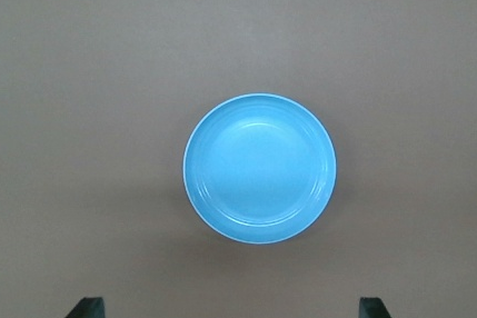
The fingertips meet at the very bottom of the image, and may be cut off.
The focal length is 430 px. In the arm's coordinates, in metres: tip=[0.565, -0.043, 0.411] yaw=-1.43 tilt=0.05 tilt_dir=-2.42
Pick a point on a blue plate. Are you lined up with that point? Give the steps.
Blue plate: pixel (260, 156)
Going straight down, the gripper lands at: (243, 149)
Gap right in the picture ≈ 0.023 m
Gap up in the picture ≈ -0.009 m
Picture right, in the arm's axes = (cos(yaw), sin(yaw)) = (cos(-1.43), sin(-1.43)) = (0.140, -0.990)
Picture up, in the arm's axes = (-sin(yaw), cos(yaw)) = (0.990, 0.140)
Move = gap right · picture right + gap up · picture up = 0.023 · (0.140, -0.990) + (-0.009) · (0.990, 0.140) = (-0.006, -0.024) m
New position = tip + move = (0.565, -0.043) + (-0.006, -0.024) = (0.559, -0.067) m
Length of the move = √((-0.006)² + (-0.024)²) = 0.025 m
Lined up (within 0.02 m)? 0.025 ≥ 0.02, so no
